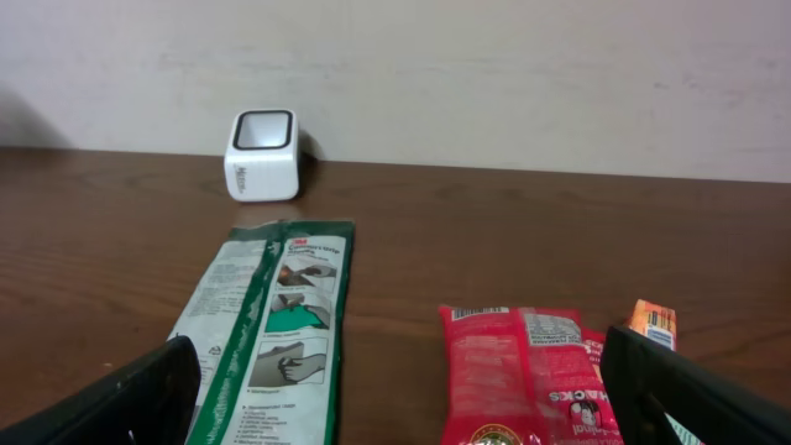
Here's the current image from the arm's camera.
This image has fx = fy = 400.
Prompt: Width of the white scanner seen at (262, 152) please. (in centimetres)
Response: 9

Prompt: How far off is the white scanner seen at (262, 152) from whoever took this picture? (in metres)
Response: 0.48

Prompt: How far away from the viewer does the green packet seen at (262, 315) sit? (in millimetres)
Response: 320

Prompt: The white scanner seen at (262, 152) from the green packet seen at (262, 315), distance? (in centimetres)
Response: 23

